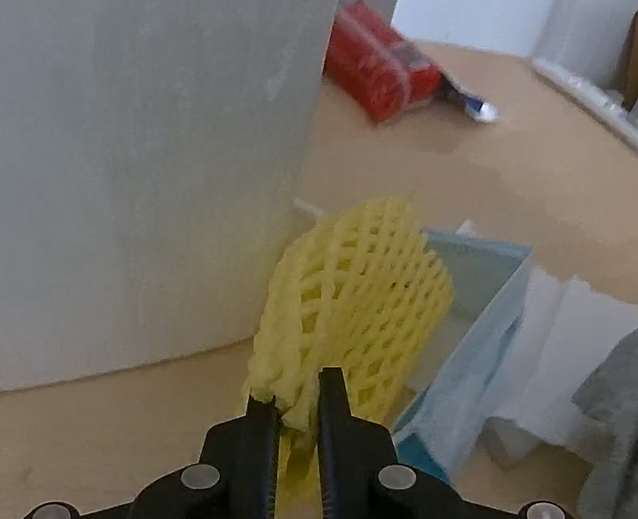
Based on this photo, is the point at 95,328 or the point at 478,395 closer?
the point at 95,328

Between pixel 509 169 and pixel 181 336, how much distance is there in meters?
0.273

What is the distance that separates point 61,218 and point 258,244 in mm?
61

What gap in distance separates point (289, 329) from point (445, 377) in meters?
0.064

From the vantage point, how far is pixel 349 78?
0.358 meters

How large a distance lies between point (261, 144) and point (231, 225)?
2.8 centimetres

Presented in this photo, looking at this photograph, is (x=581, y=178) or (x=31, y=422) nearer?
(x=31, y=422)

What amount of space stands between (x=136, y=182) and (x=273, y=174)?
0.124 feet

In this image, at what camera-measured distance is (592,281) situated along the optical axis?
0.874ft

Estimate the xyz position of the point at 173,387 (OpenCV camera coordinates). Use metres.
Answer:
(-0.054, 0.048, 0.171)

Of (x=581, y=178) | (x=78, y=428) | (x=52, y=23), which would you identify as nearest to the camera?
(x=52, y=23)

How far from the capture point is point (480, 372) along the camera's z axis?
0.170 meters

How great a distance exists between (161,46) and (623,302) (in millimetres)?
274

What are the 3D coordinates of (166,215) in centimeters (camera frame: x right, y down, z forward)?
(-4.1, -1.2, 12.6)

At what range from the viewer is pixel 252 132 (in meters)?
0.118

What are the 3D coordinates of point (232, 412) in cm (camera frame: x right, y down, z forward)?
(-3.1, 5.6, 17.0)

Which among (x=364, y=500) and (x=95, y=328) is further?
(x=95, y=328)

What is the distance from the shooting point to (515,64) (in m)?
0.536

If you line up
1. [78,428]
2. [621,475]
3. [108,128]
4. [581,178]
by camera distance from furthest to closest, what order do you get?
[581,178] > [78,428] > [621,475] > [108,128]

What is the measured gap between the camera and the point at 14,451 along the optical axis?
137 millimetres

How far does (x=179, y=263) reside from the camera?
0.466ft

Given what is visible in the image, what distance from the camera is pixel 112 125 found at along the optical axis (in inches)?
3.90

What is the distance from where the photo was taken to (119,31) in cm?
8.4
